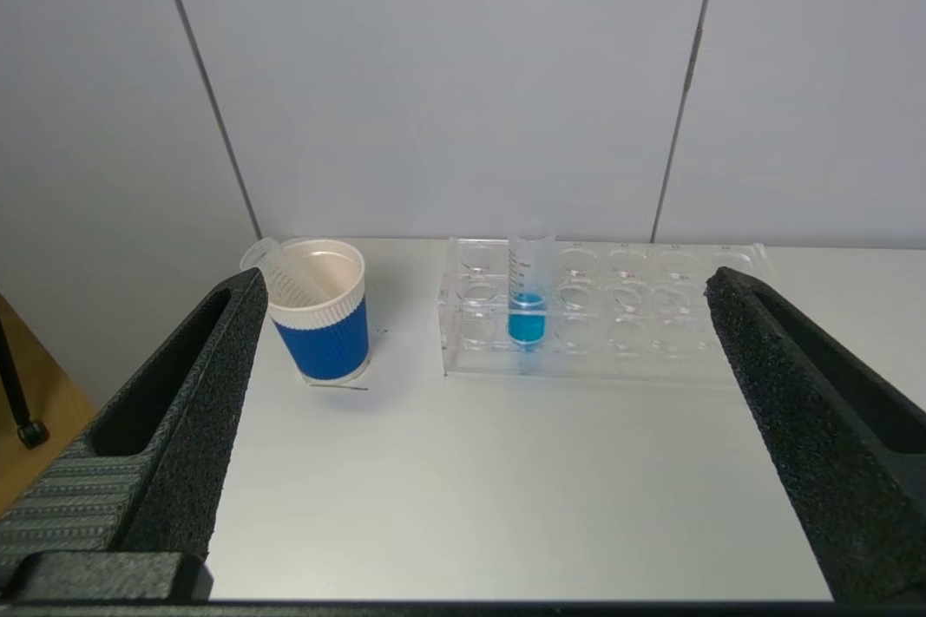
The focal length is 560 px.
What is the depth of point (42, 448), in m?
1.342
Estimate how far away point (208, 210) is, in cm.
61.6
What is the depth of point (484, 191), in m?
0.542
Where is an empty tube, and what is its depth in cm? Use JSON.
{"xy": [274, 261], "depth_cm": 44.1}
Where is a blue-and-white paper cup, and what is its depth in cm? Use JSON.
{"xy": [322, 317], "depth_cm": 39.6}
